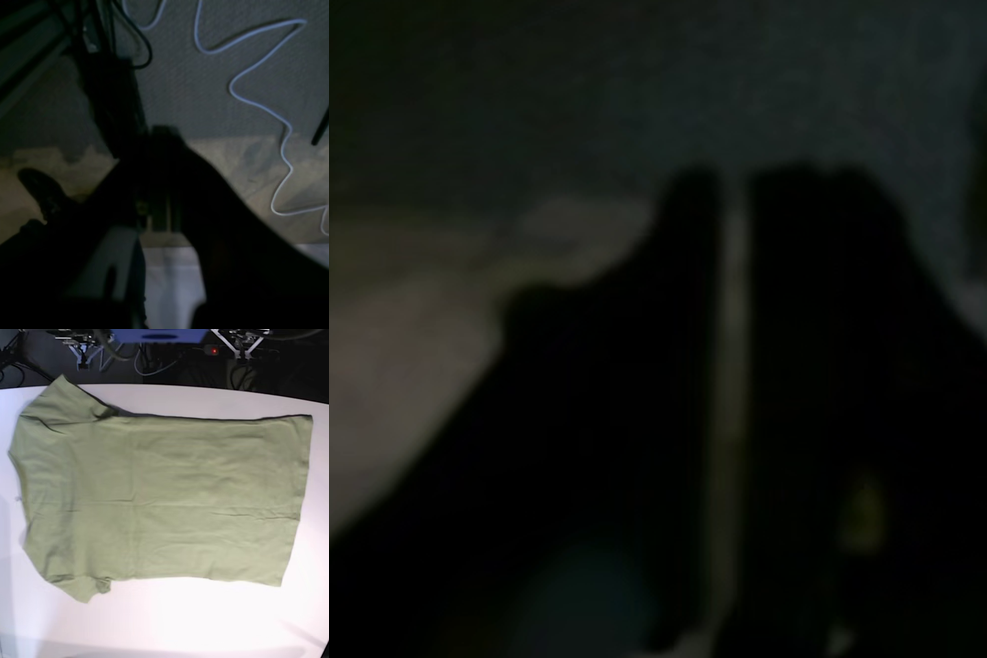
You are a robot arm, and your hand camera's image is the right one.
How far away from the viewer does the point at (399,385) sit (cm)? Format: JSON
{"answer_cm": 85.2}
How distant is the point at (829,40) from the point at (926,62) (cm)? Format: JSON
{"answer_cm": 5.7}
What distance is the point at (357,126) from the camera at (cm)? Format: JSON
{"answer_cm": 70.3}
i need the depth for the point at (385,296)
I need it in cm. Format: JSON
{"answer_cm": 79.5}
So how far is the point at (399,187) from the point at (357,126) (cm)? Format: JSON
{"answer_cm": 4.8}
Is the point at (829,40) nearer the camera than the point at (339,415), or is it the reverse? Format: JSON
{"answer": "point at (829,40)"}
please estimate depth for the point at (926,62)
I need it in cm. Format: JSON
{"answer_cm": 60.5}
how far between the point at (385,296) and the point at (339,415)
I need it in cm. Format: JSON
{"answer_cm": 14.3}
